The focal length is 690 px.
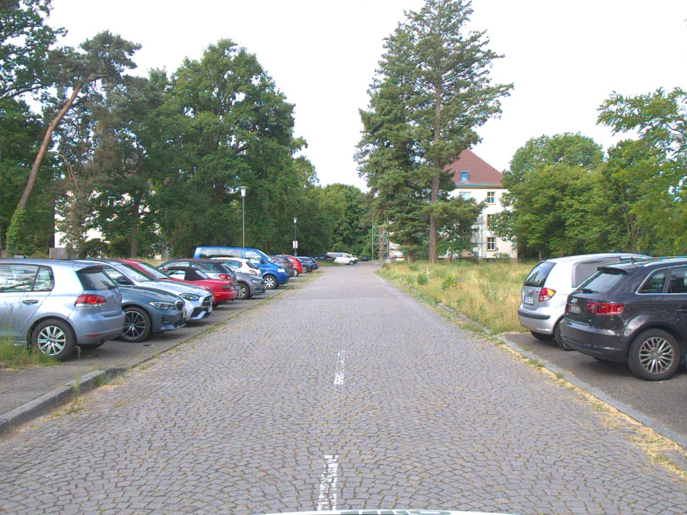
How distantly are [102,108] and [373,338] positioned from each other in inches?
1988

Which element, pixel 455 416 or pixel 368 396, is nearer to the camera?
pixel 455 416

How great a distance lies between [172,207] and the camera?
70.9 metres

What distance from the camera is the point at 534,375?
9.19 meters

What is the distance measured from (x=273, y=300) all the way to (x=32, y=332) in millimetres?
15888

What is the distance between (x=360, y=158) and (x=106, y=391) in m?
72.2

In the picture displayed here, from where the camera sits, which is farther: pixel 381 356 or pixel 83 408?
pixel 381 356

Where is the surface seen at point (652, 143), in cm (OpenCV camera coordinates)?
(683, -241, 1517)

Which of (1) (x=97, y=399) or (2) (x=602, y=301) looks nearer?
(1) (x=97, y=399)

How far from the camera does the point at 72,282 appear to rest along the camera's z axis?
10609 millimetres

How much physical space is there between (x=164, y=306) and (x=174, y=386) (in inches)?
196

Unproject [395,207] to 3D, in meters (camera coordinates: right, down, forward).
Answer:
(5.65, -5.12, 74.87)

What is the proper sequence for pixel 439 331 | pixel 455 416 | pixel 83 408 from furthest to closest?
pixel 439 331 > pixel 83 408 > pixel 455 416

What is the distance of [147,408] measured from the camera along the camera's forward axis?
23.7 feet

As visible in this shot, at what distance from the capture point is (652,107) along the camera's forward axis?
48.6 feet

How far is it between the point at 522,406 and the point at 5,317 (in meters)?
7.55

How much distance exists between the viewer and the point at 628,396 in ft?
25.3

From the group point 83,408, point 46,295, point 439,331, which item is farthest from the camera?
point 439,331

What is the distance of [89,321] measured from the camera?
10491 millimetres

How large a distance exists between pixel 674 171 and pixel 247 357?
8.93 m

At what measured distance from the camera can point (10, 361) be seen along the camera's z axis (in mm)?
9236

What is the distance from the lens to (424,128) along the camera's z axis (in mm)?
73229

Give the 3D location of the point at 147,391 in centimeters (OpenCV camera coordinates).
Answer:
(-229, 149, 817)
